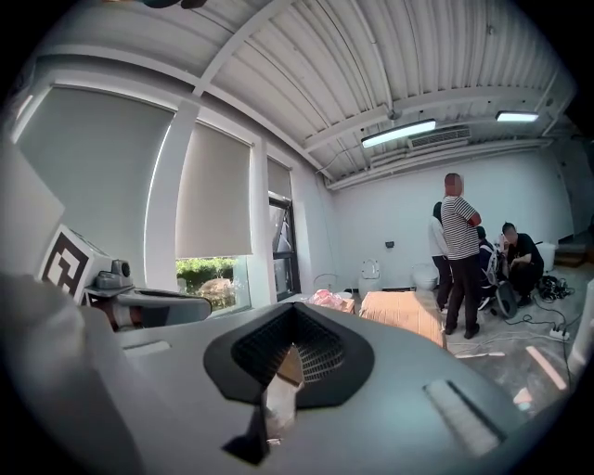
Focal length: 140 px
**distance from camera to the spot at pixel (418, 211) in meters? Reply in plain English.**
Approximately 2.25 meters.

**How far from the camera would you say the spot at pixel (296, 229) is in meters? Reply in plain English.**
It's 2.20 meters away.

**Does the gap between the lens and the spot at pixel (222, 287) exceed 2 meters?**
nope

